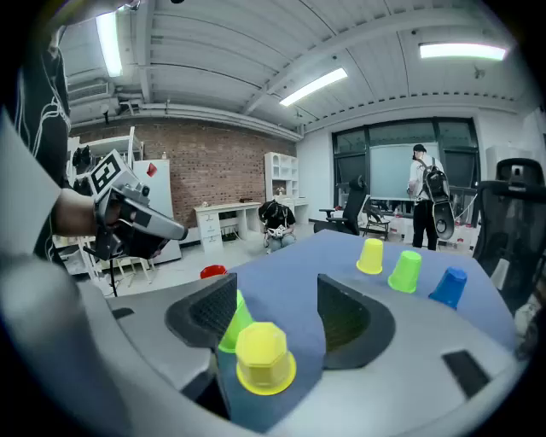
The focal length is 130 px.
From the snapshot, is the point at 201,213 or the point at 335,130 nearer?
the point at 201,213

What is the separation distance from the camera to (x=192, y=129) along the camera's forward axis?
78.51 inches

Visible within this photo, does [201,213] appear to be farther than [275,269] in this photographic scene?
Yes

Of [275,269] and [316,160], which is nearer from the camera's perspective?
[275,269]

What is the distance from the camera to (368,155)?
8.517 feet

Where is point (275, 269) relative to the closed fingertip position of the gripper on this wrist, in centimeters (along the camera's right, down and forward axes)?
(0.7, 10.4, 23.9)

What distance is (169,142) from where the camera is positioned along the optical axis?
5.845ft

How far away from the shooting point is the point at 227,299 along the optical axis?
0.077 meters

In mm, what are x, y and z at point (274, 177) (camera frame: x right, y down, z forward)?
(-39, -885, 3116)

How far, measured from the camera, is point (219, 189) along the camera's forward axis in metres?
2.557

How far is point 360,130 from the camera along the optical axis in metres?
2.603

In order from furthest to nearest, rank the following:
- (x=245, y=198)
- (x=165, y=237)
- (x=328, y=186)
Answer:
(x=328, y=186), (x=245, y=198), (x=165, y=237)

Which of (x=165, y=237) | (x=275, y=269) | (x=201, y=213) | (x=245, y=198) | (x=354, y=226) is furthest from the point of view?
(x=245, y=198)

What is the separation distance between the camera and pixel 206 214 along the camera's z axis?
1954 mm

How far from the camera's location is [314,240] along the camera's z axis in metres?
0.530

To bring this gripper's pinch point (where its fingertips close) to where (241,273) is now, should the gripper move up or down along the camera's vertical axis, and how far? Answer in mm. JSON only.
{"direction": "down", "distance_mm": 110}

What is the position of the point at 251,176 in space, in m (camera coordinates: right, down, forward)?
(-0.592, -0.901, 2.997)

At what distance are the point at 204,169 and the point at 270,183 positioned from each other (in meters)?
1.531

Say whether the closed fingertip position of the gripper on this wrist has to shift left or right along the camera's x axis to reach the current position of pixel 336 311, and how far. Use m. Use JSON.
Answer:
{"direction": "right", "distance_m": 0.045}

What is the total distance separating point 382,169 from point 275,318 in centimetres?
359.5

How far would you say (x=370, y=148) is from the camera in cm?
254.1

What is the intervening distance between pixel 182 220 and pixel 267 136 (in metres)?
2.859

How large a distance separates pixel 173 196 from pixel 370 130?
4616 mm

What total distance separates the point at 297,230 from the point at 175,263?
8.559 feet

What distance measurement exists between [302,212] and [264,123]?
248.5 centimetres

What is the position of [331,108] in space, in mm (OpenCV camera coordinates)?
(1317, -2488, 2410)

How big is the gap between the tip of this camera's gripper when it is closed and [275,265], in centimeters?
27.9
